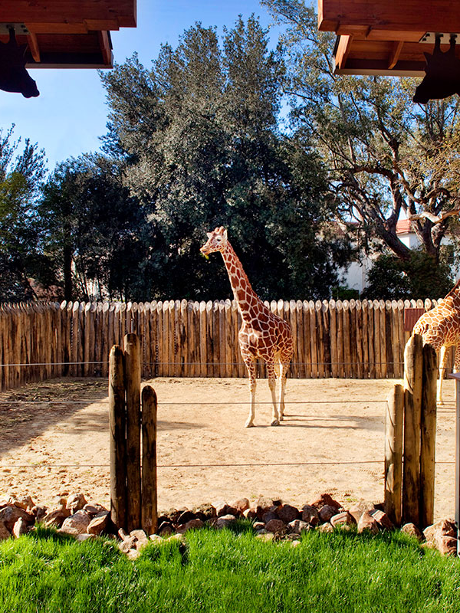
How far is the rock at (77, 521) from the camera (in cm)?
359.6
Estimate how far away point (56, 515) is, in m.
3.69
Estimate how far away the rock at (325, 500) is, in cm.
394.4
